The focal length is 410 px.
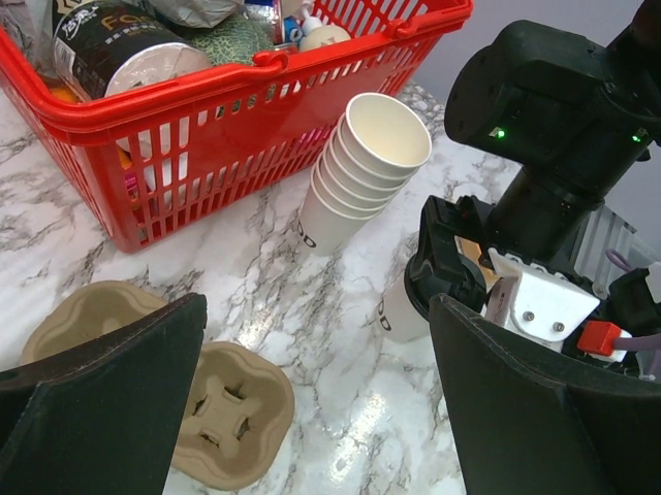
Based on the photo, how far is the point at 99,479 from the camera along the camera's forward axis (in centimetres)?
8.3

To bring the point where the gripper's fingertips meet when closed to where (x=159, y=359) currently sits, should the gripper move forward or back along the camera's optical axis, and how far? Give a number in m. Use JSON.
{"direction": "back", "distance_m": 0.039}

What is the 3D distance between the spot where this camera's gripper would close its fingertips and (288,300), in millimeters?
325

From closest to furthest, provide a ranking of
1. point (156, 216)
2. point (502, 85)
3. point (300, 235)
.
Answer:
point (502, 85)
point (156, 216)
point (300, 235)

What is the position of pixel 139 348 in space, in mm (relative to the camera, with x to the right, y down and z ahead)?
(-48, 24, 99)

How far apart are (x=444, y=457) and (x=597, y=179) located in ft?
1.11

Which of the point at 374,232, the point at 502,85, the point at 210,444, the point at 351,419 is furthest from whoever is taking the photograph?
the point at 374,232

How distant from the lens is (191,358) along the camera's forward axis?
134 mm

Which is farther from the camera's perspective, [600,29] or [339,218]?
[600,29]

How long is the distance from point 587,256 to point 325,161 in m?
0.54

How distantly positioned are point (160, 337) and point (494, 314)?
20.6cm

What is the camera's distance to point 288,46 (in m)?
0.51

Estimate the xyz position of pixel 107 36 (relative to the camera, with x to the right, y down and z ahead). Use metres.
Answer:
(-0.172, -0.165, 0.305)

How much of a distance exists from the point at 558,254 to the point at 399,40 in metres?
0.25

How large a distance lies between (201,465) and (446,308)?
10.61 inches

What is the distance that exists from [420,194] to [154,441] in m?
0.57

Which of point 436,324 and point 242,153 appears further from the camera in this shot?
point 242,153

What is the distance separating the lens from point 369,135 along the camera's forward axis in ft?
1.34

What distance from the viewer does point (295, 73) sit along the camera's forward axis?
0.31 meters

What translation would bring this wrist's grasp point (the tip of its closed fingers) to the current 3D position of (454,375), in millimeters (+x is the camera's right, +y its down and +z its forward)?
(43, 18, -29)

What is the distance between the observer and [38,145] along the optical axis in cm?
45.7

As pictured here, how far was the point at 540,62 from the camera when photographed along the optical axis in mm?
201

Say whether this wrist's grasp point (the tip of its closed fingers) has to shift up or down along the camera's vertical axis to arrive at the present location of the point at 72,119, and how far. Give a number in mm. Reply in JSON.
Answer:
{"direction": "up", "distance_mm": 90}

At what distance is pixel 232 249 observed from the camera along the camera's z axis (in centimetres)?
47.7

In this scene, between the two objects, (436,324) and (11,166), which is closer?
(436,324)

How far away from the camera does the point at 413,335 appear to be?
1.525 feet

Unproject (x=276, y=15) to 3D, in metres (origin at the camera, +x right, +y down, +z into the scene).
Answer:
(-0.067, -0.280, 0.474)
